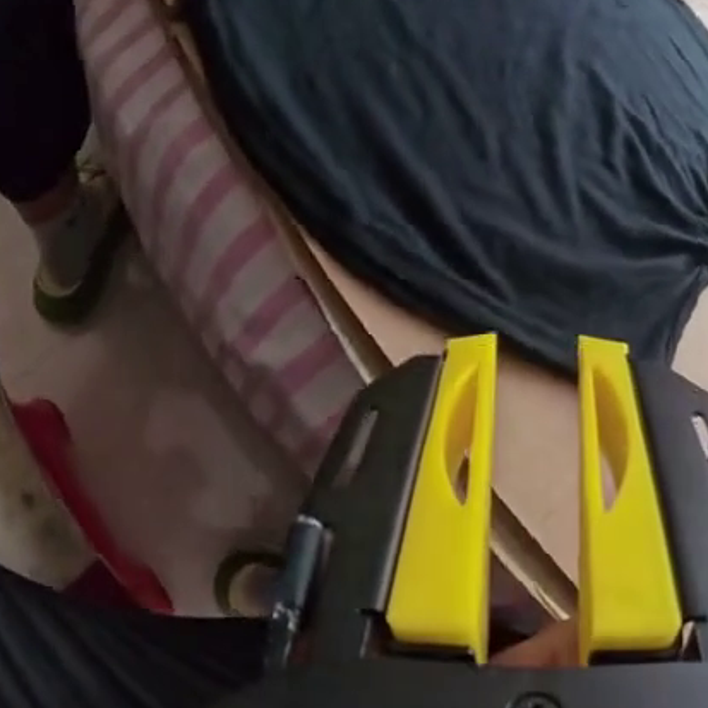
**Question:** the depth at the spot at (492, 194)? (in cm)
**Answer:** 29.7 cm

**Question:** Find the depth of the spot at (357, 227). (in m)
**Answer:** 0.266 m

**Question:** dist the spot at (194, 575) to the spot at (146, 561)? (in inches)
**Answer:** 3.8 in

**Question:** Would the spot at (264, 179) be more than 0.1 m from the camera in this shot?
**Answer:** Yep

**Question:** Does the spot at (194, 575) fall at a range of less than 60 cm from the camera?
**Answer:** Nope

